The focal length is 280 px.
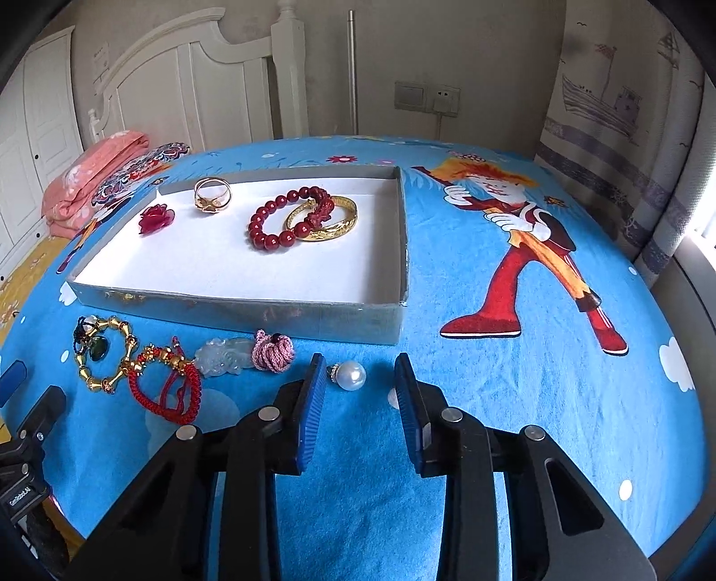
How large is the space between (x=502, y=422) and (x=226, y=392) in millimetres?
136

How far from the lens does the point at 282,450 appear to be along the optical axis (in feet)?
0.206

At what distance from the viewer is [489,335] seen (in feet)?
0.470

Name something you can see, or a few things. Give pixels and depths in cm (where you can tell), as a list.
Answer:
- gold bangle (329, 221)
- pale carved stone (224, 358): 12.4 cm
- pink knotted cord ball (273, 353)
- pearl (351, 376): 11.9 cm

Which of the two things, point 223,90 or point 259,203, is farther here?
point 223,90

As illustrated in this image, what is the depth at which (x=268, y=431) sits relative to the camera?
6.7cm

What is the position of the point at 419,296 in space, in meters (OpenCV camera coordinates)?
(0.036, 0.001, 0.166)

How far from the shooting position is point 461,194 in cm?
26.9

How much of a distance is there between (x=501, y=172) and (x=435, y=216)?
0.666 feet

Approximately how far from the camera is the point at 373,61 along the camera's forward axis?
54.7cm

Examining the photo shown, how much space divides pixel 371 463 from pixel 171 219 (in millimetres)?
290

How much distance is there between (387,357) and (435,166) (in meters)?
0.288

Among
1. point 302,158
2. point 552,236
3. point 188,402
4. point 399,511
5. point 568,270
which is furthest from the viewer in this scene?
point 302,158

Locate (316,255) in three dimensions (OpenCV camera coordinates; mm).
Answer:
(-30, -28, 190)

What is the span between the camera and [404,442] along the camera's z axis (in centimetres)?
10.6

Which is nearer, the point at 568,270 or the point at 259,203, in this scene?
the point at 568,270

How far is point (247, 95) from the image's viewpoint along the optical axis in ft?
2.134

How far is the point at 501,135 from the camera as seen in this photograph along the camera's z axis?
1.943ft
